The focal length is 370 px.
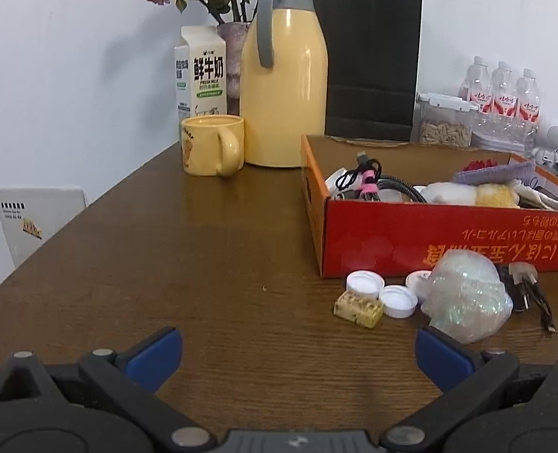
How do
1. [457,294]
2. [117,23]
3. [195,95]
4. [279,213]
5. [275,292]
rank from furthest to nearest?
[117,23], [195,95], [279,213], [275,292], [457,294]

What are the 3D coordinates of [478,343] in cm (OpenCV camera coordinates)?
(14.3, 8.3, 22.6)

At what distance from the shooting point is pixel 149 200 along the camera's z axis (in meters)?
0.455

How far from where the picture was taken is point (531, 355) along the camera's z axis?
0.209 meters

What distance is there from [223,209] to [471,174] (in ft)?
0.940

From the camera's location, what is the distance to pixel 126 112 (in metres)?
0.822

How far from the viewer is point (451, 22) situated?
0.640m

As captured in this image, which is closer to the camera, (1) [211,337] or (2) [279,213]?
(1) [211,337]

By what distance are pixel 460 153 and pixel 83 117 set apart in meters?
0.876

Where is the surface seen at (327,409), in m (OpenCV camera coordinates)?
(0.026, 0.103, 0.187)

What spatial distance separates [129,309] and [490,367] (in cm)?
25.1

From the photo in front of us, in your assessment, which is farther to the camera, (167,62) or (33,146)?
(33,146)

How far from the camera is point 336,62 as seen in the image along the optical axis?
62.8cm

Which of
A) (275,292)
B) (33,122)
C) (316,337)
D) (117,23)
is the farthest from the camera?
(33,122)

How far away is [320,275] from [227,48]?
490mm

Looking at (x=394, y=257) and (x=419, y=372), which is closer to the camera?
(x=419, y=372)

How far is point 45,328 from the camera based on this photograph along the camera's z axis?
0.766ft

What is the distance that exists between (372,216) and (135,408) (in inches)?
9.13

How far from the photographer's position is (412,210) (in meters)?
0.267

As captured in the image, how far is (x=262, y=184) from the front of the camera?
505 mm

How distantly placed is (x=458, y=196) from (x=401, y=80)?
350 mm

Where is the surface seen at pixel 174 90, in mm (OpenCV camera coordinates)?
(-244, -316, 787)

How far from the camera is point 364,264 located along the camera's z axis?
0.961 feet
